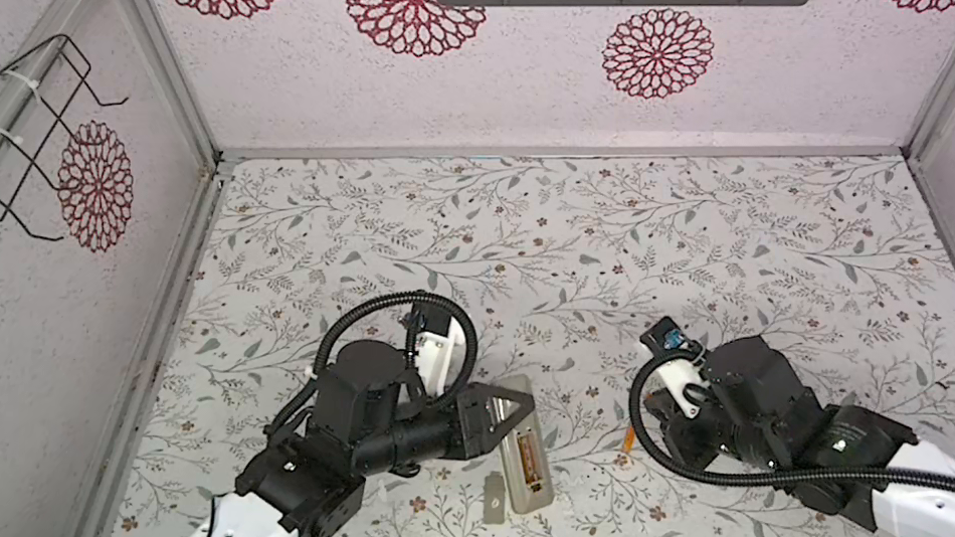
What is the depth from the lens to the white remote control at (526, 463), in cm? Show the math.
Real size ≈ 8.3 cm
Edge pixels: (516, 421), (535, 505)
Size in pixels = √((535 − 516)² + (505 − 421)²) = 86 px
Focal length ≈ 750 px
Depth = focal length × real size ÷ size in pixels = 750 × 8.3 ÷ 86 = 72.4 cm
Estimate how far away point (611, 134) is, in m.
1.265
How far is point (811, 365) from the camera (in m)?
0.992
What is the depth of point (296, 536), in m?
0.556
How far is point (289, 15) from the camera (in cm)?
108.3
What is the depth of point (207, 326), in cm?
102.9
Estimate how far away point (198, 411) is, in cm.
94.8
